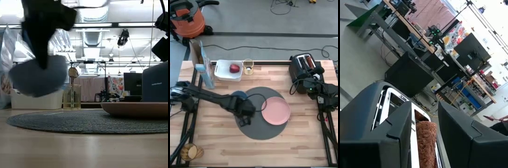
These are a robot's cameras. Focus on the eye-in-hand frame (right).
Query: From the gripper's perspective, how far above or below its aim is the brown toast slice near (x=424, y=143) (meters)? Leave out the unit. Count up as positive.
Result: -0.084
